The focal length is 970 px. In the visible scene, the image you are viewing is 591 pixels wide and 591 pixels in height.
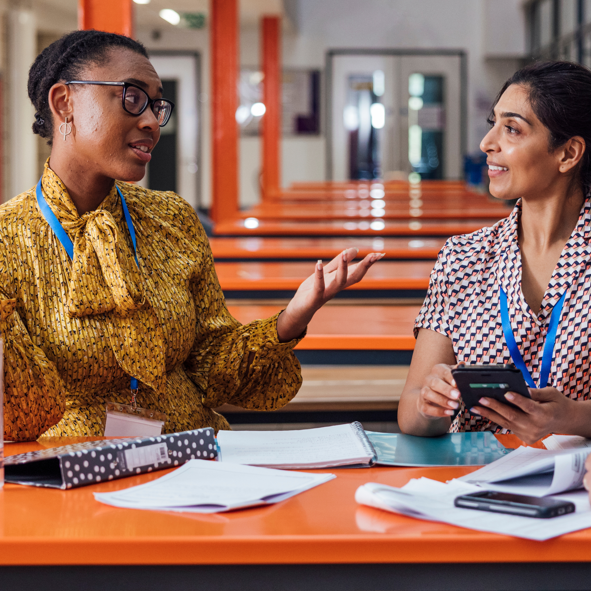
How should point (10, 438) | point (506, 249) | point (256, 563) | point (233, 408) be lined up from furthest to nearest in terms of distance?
1. point (233, 408)
2. point (506, 249)
3. point (10, 438)
4. point (256, 563)

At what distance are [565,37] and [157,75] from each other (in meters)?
9.36

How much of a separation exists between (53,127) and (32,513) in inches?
33.8

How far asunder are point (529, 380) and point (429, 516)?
0.69 metres

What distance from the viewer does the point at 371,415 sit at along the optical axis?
2784 mm

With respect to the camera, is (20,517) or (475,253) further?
(475,253)

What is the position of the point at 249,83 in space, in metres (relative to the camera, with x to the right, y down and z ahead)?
(-0.63, -2.90, 13.23)

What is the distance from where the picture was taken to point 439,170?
522 inches

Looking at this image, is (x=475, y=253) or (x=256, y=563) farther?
(x=475, y=253)

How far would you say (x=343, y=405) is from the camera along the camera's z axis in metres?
2.89

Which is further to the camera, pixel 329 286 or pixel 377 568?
pixel 329 286

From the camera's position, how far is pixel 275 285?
11.0 ft

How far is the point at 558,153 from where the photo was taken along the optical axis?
184cm

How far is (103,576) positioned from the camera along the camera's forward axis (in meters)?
1.02

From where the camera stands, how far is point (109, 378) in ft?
5.35

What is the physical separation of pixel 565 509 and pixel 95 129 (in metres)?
1.03

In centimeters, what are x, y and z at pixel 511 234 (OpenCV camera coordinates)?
(40, -11, 180)

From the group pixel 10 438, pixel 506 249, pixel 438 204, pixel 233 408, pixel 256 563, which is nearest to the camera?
pixel 256 563

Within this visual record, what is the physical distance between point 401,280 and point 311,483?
2315 mm

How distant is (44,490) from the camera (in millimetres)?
1205

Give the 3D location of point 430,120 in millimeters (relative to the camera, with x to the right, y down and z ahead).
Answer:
(1822, -2364, 13099)

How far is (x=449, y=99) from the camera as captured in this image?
13059 millimetres

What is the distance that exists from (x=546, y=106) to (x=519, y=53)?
11283mm
